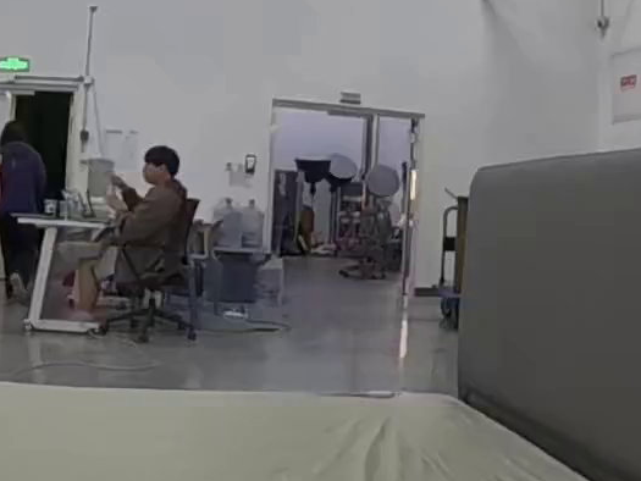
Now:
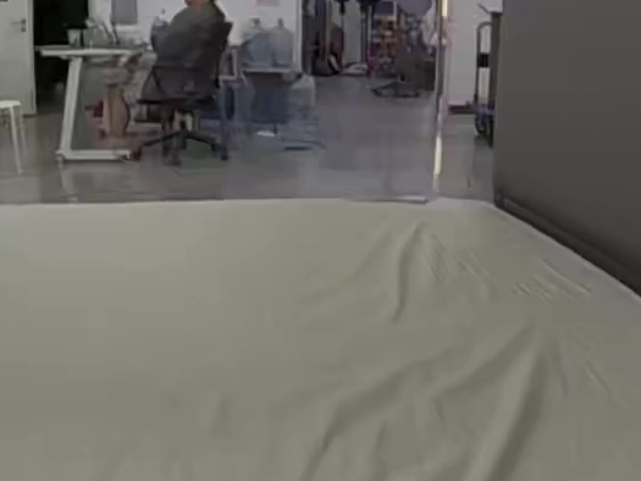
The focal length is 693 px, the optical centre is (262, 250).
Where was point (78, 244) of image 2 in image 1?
[48, 428]
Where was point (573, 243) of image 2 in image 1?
[535, 438]
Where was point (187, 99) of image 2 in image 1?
[157, 276]
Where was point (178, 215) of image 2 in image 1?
[148, 403]
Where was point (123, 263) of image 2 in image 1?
[93, 451]
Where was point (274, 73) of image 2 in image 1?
[243, 253]
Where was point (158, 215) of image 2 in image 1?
[127, 402]
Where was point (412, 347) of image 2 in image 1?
out of view
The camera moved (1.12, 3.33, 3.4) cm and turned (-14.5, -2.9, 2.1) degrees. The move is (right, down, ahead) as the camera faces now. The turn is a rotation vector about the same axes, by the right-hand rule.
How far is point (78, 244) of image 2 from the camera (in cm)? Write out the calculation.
In image 1: (48, 428)
Lens distortion: too large to triangulate
Depth ≈ 114.3 cm
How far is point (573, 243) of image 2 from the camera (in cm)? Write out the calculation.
In image 1: (535, 438)
Lens distortion: too large to triangulate
Depth ≈ 110.9 cm
